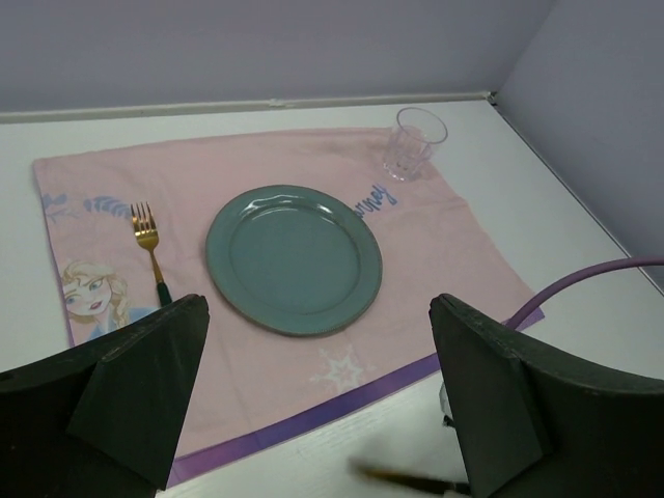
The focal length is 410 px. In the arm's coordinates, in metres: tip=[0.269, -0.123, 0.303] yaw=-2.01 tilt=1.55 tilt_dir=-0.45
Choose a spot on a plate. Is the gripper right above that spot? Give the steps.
Plate: at (294, 257)
Spot straight below the gripper: (249, 460)
Offset right in the picture ≈ 0.027 m
Offset up in the picture ≈ 0.229 m
Picture right, in the arm's axes = (cos(yaw), sin(yaw)) = (cos(-2.01), sin(-2.01)) = (-0.425, -0.905)
Picture up, in the arm's axes = (-sin(yaw), cos(yaw)) = (0.905, -0.425)
Move = offset right × picture right + offset up × picture up = 0.027 × (-0.425, -0.905) + 0.229 × (0.905, -0.425) = (0.196, -0.122) m
Target = tip + move = (0.269, -0.123) + (0.196, -0.122) = (0.465, -0.245) m
Length of the move = √(0.196² + (-0.122)²) = 0.231 m
Lined up (within 0.02 m)? 0.231 ≥ 0.02, so no
